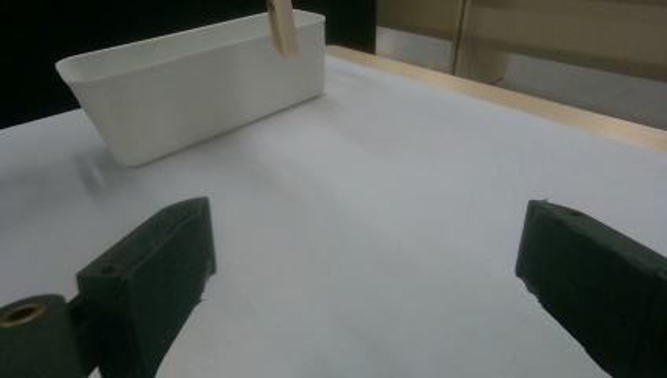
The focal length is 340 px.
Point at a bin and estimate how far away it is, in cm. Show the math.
Position in the image: (195, 77)
Edge pixels: (89, 115), (325, 48)
Apparent span = √((325 - 89)² + (115 - 48)²) = 245 px
True span ≈ 26.0 cm
Depth = focal length · true span / apparent span = 340 · 26.0 / 245 = 36.1 cm
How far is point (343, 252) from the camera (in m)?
0.245
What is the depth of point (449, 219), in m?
0.265
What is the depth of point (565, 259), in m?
0.077
